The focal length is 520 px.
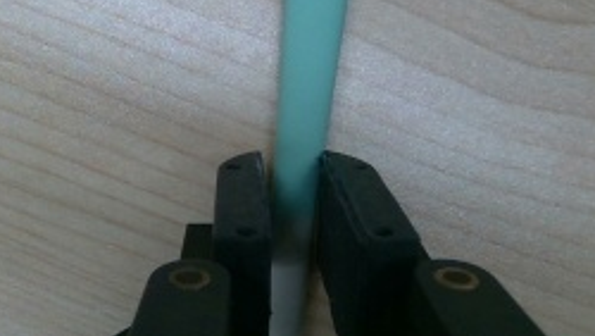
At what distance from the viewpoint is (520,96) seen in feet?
0.382

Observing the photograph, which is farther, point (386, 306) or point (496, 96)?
point (496, 96)

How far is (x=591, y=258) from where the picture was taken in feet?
0.396

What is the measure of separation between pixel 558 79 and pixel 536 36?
0.034ft

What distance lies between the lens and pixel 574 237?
0.394 ft

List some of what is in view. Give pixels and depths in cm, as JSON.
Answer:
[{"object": "mint-green utensil handle", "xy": [317, 8], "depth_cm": 8.7}]

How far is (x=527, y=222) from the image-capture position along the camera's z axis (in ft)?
0.390

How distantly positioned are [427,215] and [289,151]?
0.040 meters

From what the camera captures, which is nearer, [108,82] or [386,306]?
[386,306]

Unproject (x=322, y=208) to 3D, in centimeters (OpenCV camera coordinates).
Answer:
(0.4, 0.7, 9.4)

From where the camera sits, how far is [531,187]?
118 millimetres

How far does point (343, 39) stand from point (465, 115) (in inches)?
1.22

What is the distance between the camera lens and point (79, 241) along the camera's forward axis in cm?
11.0

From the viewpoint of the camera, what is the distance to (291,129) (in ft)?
0.311

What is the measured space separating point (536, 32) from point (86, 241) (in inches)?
4.23

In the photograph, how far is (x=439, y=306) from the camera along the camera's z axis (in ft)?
0.217

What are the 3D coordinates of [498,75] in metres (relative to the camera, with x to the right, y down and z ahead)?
(0.043, -0.020, 0.116)
